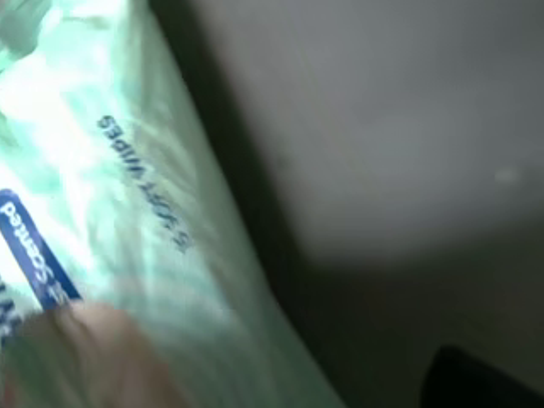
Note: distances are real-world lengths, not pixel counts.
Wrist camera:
distance from the spot at pixel column 28, row 89 to the spot at pixel column 272, row 204 is roughly 2.1 inches
Behind the spot at pixel column 28, row 89, at a greater camera distance, sits the spot at pixel column 398, row 364, by 1.9 inches.
The spot at pixel column 73, row 72 and the spot at pixel column 398, row 364 sit about 3.6 inches from each other.
In terms of distance to the camera, between the spot at pixel column 225, row 230 and the spot at pixel column 410, row 170 the larger belongs to the spot at pixel column 410, row 170.
